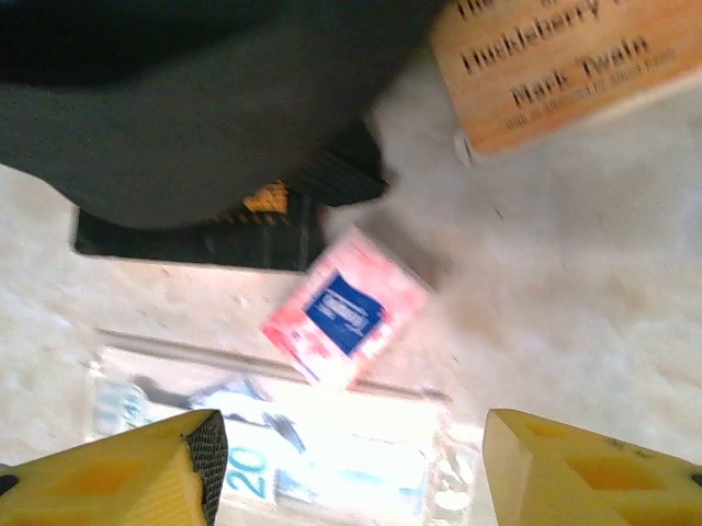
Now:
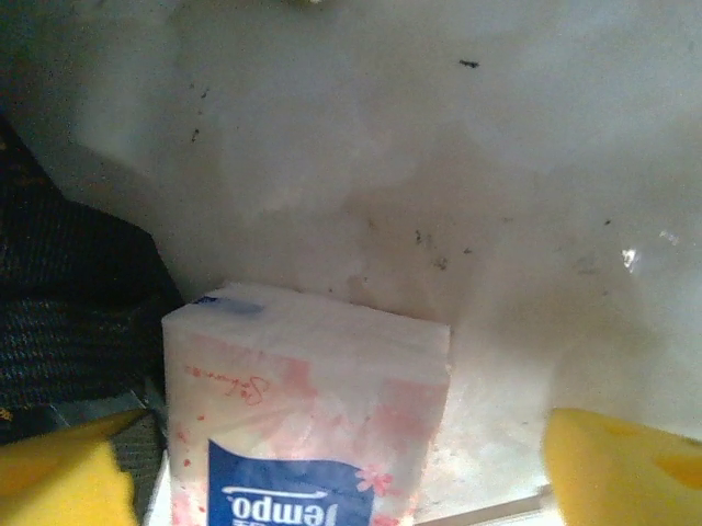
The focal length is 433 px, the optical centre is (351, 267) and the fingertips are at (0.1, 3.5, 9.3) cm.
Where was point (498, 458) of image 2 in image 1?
[418, 366]
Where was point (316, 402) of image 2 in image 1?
[388, 278]
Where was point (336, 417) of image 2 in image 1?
[389, 286]
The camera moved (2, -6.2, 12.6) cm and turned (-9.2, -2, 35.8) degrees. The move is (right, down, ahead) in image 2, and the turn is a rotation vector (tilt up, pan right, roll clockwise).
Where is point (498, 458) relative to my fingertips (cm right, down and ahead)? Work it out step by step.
Match in image 1: (418, 366)
Lens distortion: small
Without the rotation = (418, 366) rotated by (9.2, 2, -35.8) degrees = (456, 238)
Parallax in y = 238 - 458 = -220 px
Pixels from centre = 238 - 267 = -29 px
Depth = (focal length × move down - pixels from centre × move ahead) / parallax = (433 × (-6.2) - (-29) × 12.6) / (-220) = (-2684.6 - (-365.4)) / (-220) = -2319.2 / (-220) = 10.5 cm
Right of the camera = (x - centre x) × depth / focal length = (498 - 351) × 10.5 / 433 = 3.6 cm
Down from the camera = (y - centre y) × depth / focal length = (458 - 267) × 10.5 / 433 = 4.6 cm
Offset = (right, down, depth) - fingertips = (3.6, 4.6, 10.5) - (0.1, 3.5, 9.3) = (3.5, 1.1, 1.2) cm
Would closing now pinch that exact spot? maybe
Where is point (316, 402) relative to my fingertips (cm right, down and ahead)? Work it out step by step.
Match in image 1: (388, 278)
Lens distortion: small
Without the rotation = (388, 278) rotated by (9.2, 2, -35.8) degrees = (381, 184)
Parallax in y = 184 - 402 = -218 px
Pixels from centre = 184 - 267 = -83 px
Depth = (focal length × move down - pixels from centre × move ahead) / parallax = (433 × (-6.2) - (-83) × 12.6) / (-218) = (-2684.6 - (-1045.8)) / (-218) = -1638.8 / (-218) = 7.5 cm
Right of the camera = (x - centre x) × depth / focal length = (316 - 351) × 7.5 / 433 = -0.6 cm
Down from the camera = (y - centre y) × depth / focal length = (402 - 267) × 7.5 / 433 = 2.3 cm
Offset = (right, down, depth) - fingertips = (-0.6, 2.3, 7.5) - (0.1, 3.5, 9.3) = (-0.7, -1.2, -1.8) cm
Would closing now pinch that exact spot? no
